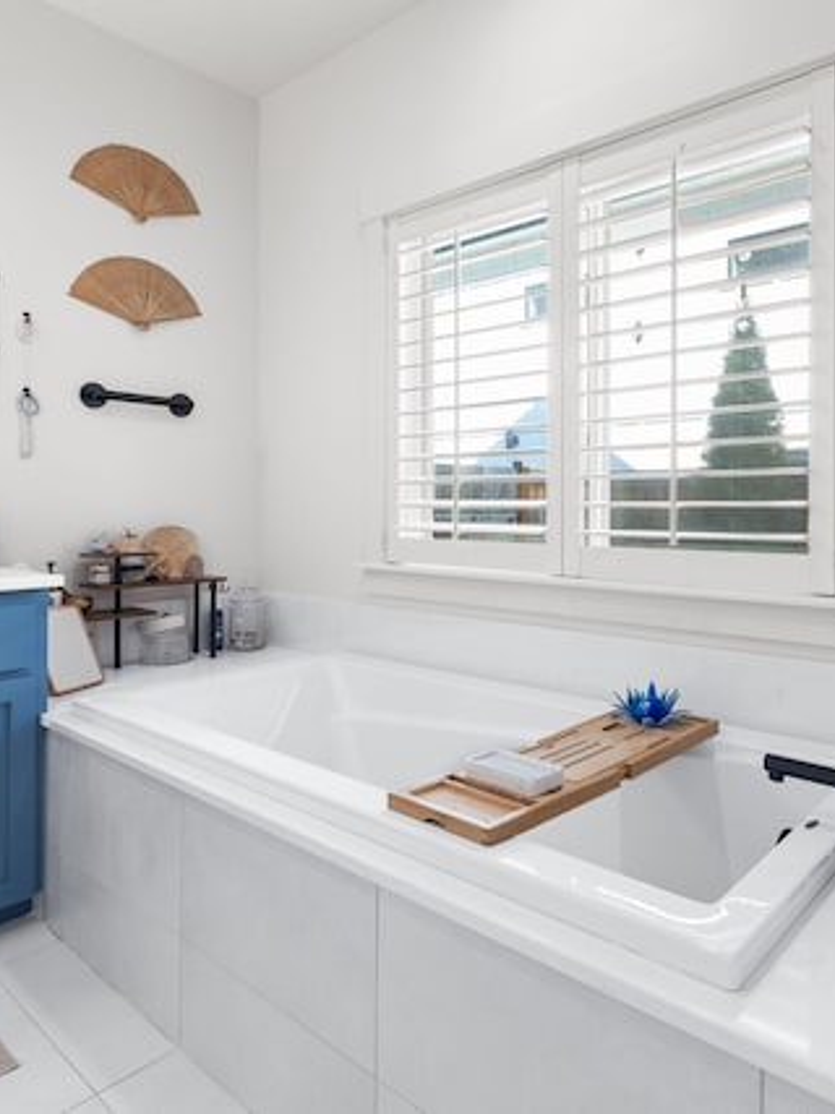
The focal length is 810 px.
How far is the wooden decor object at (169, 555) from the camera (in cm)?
287.3
